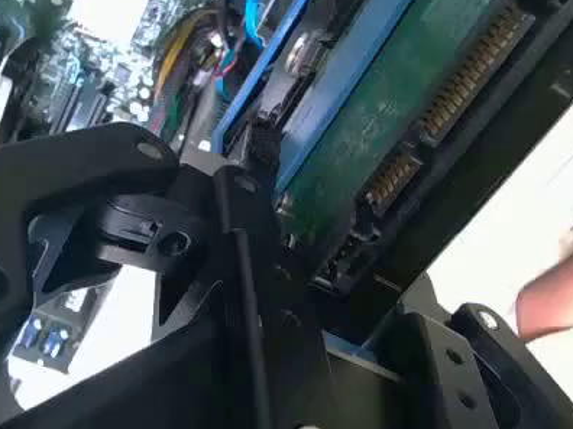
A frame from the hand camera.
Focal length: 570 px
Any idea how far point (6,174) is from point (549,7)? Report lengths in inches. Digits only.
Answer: 3.4
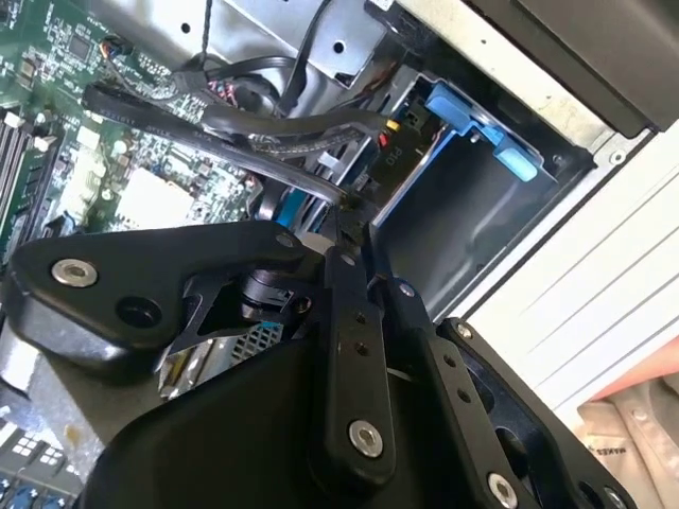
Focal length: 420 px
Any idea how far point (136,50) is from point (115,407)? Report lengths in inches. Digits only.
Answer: 10.7
